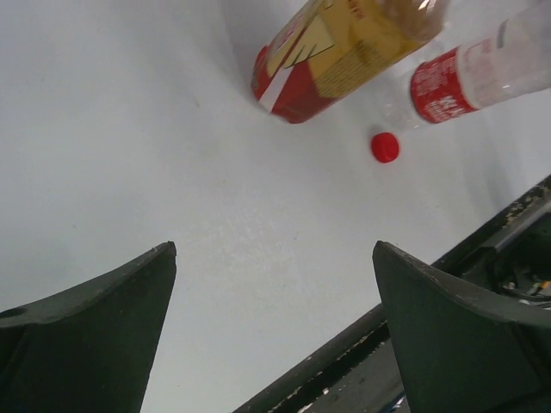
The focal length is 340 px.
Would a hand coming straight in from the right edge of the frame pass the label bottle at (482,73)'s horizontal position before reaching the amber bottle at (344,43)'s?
yes
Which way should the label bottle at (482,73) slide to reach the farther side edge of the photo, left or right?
left
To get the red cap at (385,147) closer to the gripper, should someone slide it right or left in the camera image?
left
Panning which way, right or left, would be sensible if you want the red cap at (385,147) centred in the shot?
right
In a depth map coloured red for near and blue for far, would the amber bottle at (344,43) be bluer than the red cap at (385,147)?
no
